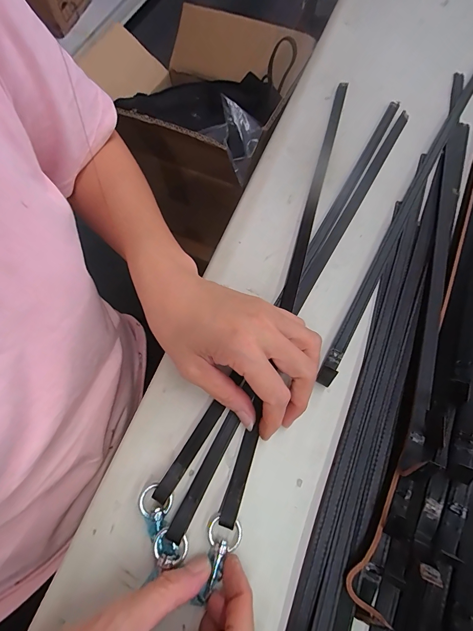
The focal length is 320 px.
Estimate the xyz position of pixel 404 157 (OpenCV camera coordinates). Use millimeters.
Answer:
(182, -172, 353)

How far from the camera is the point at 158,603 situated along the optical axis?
0.181 m

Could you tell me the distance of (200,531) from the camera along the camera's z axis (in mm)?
228

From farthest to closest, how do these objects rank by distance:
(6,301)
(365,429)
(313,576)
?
(365,429) > (313,576) > (6,301)

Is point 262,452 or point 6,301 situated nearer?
point 6,301

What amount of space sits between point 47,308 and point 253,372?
139 millimetres

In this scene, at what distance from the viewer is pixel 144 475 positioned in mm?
237

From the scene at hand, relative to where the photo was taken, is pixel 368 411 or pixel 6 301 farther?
pixel 368 411

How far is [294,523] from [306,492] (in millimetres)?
22

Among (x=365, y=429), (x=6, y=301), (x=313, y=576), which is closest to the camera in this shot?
(x=6, y=301)

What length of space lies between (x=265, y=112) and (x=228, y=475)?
0.492 metres

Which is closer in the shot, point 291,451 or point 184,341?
point 184,341

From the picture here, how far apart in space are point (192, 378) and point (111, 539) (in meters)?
0.121

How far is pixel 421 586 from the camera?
0.203 m

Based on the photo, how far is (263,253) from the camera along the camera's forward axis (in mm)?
312

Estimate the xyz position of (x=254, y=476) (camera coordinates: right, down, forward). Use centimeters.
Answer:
(1.3, 11.7, 23.6)

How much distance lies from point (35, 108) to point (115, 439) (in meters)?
0.292

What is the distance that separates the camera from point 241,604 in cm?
18.8

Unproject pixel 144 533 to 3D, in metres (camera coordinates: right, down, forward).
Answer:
(-0.063, 0.151, 0.224)

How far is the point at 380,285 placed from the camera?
295mm

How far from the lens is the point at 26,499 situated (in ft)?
0.851

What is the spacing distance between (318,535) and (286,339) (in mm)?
134

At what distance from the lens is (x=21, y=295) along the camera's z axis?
196 millimetres
